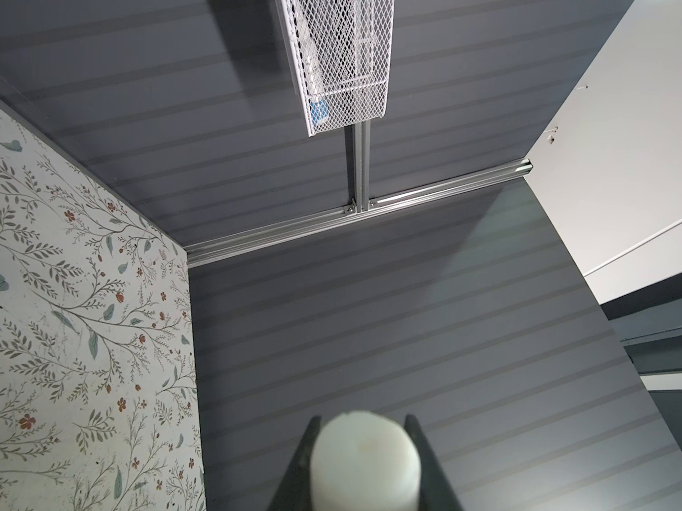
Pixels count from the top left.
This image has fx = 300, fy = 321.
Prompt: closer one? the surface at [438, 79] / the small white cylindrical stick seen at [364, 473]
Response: The small white cylindrical stick seen at [364, 473] is in front.

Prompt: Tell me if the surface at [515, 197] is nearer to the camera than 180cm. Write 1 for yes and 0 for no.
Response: 1

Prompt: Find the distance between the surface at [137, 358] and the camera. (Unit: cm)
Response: Estimated at 50.2cm.

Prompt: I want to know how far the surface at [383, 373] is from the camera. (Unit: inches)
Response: Close to 26.2in.

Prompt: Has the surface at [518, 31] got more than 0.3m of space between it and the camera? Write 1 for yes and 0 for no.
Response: 1

